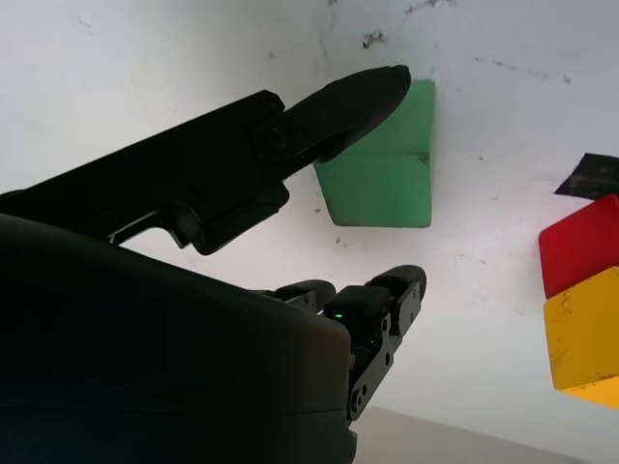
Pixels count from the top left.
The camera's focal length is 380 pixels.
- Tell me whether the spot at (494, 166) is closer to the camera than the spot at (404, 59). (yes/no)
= No.
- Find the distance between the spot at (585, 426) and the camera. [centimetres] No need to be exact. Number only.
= 48
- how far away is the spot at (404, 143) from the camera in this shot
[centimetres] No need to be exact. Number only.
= 15
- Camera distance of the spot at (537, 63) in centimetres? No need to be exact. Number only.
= 16
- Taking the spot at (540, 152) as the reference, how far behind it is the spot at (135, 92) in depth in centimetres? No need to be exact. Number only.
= 3
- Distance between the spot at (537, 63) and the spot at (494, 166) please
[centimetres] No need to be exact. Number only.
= 6
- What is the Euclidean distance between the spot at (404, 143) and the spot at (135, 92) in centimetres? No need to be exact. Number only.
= 16
